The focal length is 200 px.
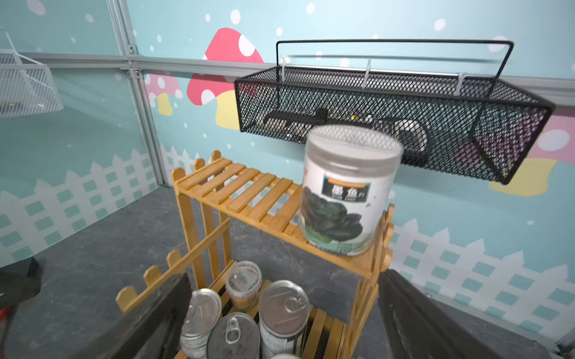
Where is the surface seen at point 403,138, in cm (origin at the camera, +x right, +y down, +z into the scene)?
(16.1, -4.5, 27.0)

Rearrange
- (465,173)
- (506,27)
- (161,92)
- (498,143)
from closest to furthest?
(498,143), (465,173), (506,27), (161,92)

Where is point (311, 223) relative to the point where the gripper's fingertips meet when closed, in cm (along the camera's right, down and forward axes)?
(2.8, -0.4, 10.5)

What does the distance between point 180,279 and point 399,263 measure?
23.05 inches

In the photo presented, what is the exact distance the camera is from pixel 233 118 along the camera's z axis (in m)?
0.580

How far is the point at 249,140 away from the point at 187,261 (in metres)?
0.337

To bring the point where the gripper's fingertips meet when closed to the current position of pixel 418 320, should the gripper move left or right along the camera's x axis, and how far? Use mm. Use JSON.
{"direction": "right", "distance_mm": 47}

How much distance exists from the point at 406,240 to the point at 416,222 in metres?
0.056

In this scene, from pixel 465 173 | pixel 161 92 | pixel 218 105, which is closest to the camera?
pixel 465 173

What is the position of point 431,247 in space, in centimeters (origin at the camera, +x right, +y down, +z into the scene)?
(35.0, 16.1, 47.5)

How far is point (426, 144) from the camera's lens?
257 millimetres

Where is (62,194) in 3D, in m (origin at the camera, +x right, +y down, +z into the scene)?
(-0.630, 0.056, 0.573)

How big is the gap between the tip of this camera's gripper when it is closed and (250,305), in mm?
365

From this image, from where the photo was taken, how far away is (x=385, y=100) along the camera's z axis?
259 mm

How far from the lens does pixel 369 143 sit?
0.592ft

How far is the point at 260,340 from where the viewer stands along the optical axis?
0.984ft

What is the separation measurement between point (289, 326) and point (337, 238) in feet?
0.569

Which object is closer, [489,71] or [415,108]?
[415,108]

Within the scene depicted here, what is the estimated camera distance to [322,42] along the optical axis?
40.8 centimetres

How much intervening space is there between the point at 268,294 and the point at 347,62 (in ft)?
1.387

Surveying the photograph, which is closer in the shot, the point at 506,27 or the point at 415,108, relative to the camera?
the point at 415,108

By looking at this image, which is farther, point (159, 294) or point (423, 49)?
point (423, 49)

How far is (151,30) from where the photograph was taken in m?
0.578

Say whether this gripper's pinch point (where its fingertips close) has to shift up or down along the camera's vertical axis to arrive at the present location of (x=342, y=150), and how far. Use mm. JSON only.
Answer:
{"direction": "up", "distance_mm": 68}

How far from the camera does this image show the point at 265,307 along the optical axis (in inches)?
11.77

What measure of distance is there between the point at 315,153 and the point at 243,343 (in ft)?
0.939

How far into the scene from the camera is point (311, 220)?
20.0 cm
